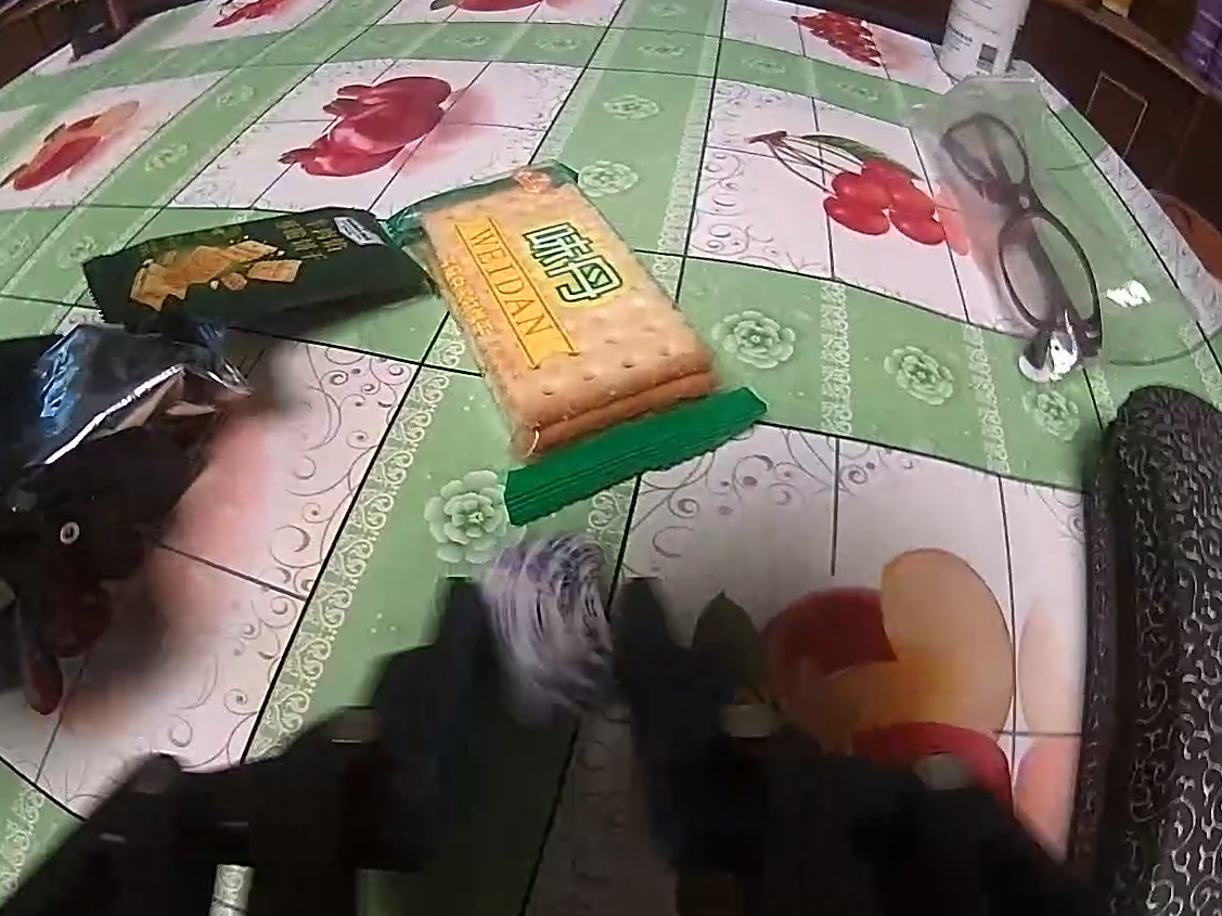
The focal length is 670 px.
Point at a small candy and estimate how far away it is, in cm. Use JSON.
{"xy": [543, 614], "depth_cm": 11.4}
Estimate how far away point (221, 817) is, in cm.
6.4
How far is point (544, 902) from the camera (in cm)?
9.5
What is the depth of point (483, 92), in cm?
26.5
